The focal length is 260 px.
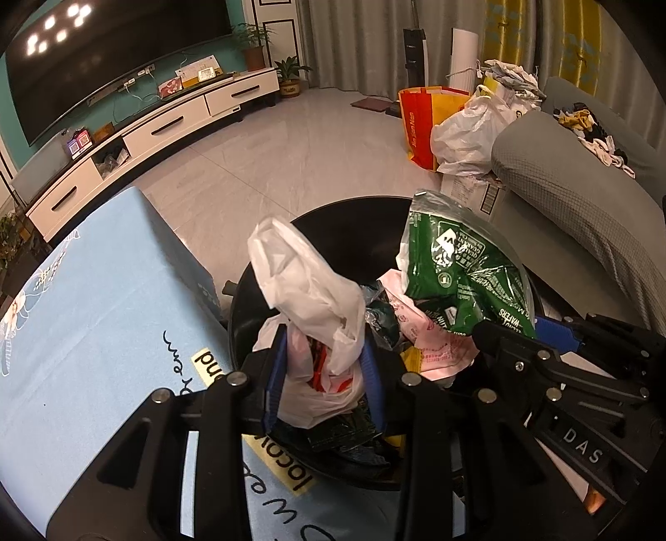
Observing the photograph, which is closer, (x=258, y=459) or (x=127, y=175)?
(x=258, y=459)

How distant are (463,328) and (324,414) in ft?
0.281

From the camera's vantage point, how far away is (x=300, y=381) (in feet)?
0.363

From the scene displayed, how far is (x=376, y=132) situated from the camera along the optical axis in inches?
49.54

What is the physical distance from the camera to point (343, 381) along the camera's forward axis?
0.110 meters

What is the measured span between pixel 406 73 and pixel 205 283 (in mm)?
1933

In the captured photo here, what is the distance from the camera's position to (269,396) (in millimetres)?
73

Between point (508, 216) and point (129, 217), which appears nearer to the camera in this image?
point (129, 217)

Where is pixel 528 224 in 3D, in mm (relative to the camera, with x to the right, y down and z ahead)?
(483, -102, 453)

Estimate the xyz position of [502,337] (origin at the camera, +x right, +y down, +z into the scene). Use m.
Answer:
(0.090, 0.035, 0.102)

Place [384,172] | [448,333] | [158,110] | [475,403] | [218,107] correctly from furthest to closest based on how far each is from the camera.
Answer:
[218,107] → [158,110] → [384,172] → [448,333] → [475,403]

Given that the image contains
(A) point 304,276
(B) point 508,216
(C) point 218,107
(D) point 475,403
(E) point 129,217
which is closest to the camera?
(D) point 475,403

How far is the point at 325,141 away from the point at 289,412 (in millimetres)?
1329

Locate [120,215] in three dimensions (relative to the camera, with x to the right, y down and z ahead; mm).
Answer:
(-280, -73, 269)

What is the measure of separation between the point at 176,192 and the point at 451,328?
4.313 feet

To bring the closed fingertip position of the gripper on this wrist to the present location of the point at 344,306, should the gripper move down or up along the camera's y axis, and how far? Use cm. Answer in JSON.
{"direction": "up", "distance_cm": 2.0}

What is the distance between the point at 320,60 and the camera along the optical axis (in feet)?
5.860

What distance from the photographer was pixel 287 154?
1.162 meters

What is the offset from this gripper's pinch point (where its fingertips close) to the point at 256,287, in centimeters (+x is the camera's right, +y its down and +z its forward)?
(-4.9, -2.0, 5.5)

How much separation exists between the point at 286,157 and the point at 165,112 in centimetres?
92.4

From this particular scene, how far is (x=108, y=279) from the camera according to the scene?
0.201 meters

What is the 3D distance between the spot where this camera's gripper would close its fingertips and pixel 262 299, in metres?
0.075

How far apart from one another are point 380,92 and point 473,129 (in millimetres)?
1494

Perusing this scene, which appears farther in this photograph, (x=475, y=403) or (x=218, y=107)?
(x=218, y=107)

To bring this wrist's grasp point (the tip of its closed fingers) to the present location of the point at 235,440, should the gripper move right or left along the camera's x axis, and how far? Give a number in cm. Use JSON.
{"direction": "left", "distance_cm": 2.1}

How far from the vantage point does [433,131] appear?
2.386 feet

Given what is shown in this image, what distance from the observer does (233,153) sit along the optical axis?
125.7cm
